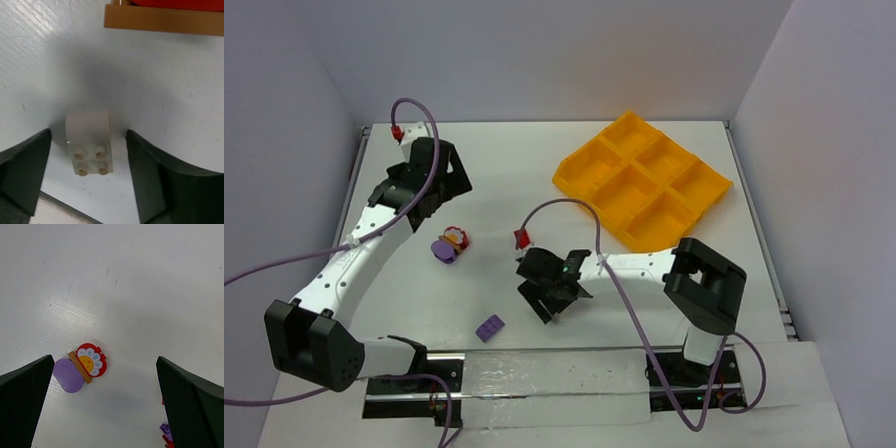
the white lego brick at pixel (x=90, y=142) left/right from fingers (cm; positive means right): 0.2
